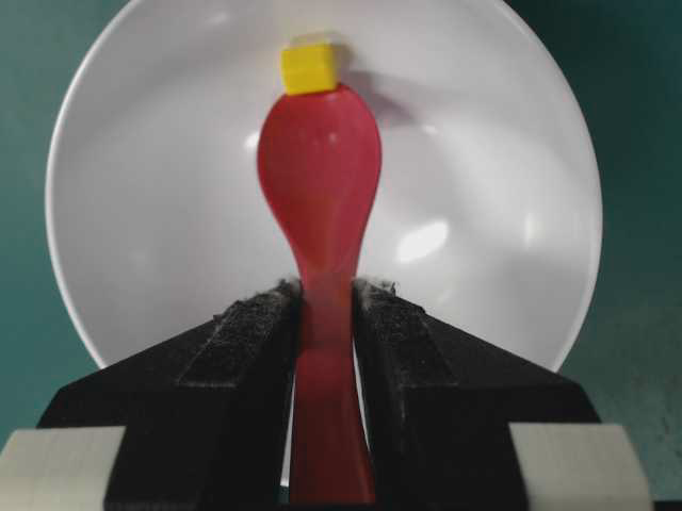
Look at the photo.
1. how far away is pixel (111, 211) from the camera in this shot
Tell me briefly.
Pixel (111, 211) is at a depth of 0.208 metres.
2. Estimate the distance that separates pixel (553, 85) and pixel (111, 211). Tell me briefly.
The distance separating pixel (553, 85) and pixel (111, 211) is roughly 0.130 metres.
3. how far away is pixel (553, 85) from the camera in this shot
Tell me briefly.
Looking through the camera, pixel (553, 85) is about 0.160 metres away.
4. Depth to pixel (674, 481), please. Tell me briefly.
Along the camera's viewing axis, pixel (674, 481) is 0.247 metres out.
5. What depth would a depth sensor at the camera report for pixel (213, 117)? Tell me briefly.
The distance from the camera to pixel (213, 117) is 0.219 metres.
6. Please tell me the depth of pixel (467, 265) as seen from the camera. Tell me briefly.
Relative to the camera, pixel (467, 265) sits at a depth of 0.220 metres.
